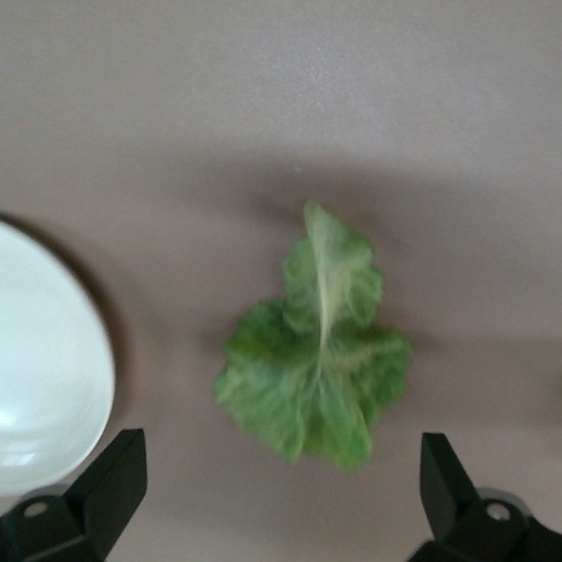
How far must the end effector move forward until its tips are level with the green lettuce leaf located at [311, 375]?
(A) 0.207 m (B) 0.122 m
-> (B)
